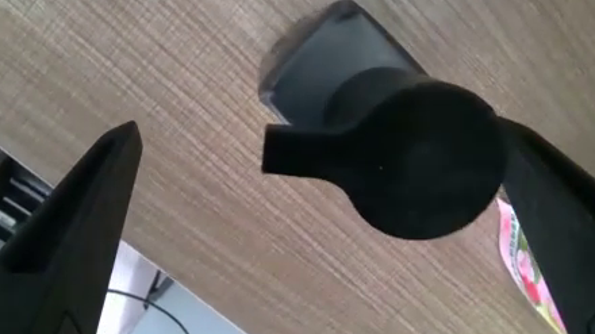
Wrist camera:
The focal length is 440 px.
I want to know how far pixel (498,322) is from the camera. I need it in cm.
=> About 25.5 cm from the camera.
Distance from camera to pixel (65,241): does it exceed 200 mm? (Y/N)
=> N
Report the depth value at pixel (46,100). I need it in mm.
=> 201 mm or so.
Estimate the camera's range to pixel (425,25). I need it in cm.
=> Somewhere near 20.4 cm.
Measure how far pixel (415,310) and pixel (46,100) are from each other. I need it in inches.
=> About 8.6 in apart.
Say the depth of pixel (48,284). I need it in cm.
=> 7.2 cm or so.
